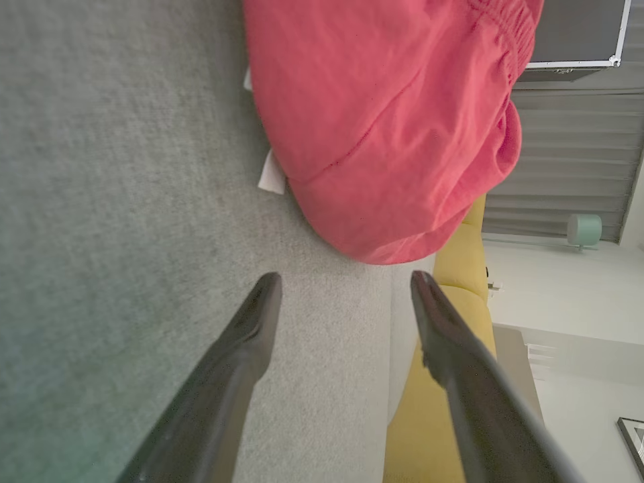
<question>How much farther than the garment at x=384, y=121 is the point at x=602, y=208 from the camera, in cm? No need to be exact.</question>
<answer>Approx. 297cm.</answer>
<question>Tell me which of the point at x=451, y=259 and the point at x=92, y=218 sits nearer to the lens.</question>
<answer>The point at x=92, y=218.</answer>
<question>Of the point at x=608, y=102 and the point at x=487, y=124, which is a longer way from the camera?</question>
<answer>The point at x=608, y=102.</answer>
